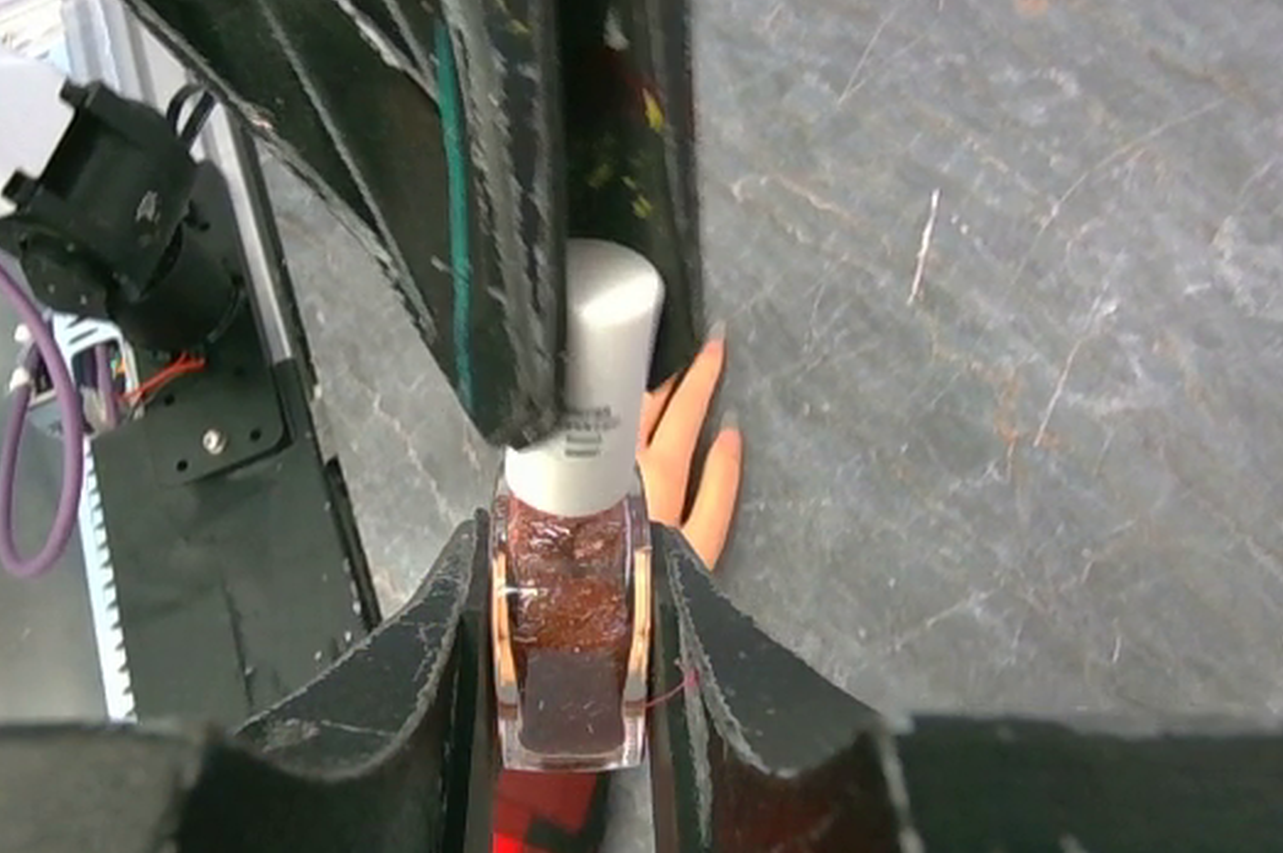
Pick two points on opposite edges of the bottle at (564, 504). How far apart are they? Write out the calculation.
Actual size ≈ 2.0 cm
Endpoints: (493, 502), (645, 508)
Apparent size = √((645 − 493)² + (508 − 502)²) = 152 px
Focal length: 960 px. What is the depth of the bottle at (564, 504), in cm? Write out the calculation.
Depth = focal length × actual size / apparent size = 960 × 2.0 / 152 = 12.6 cm
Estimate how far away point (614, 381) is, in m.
0.106
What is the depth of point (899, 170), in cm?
49.6
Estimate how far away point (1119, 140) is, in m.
0.482
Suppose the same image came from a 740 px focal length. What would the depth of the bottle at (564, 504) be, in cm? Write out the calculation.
Depth = focal length × actual size / apparent size = 740 × 2.0 / 152 = 9.7 cm
